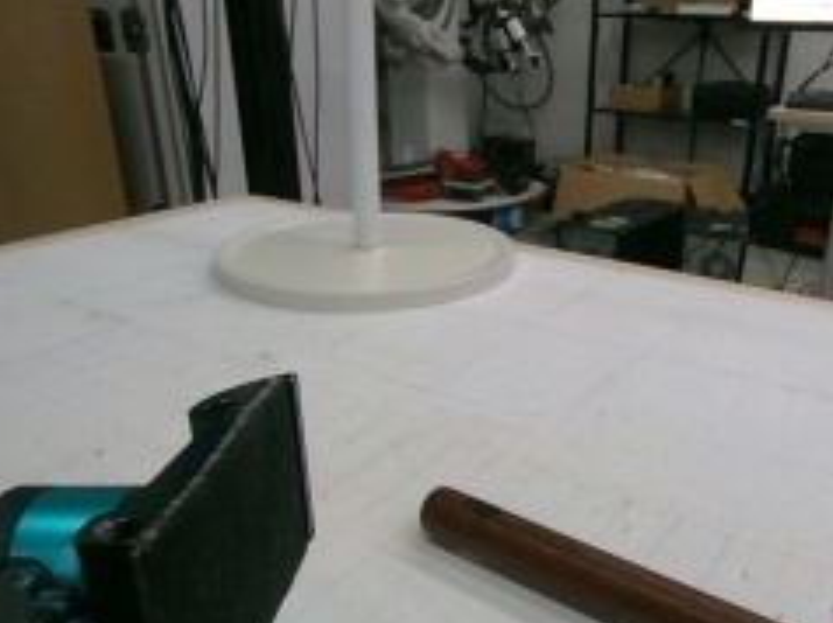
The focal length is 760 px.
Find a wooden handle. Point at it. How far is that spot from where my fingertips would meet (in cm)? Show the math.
Where the fingertips would meet: at (574, 431), depth ≈ 11.2 cm
Wooden handle: at (659, 610), depth ≈ 21.2 cm
Forward = object depth − fingertip depth = 21.2 − 11.2 = 10.0 cm
Right of the fingertips ≈ 3.2 cm
Down from the fingertips ≈ 5.6 cm
Distance = √(forward² + right² + down²) = √(10.0² + 3.2² + 5.6²) = 11.9 cm
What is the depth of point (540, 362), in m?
0.395
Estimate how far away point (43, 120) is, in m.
1.834
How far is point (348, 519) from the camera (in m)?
0.270
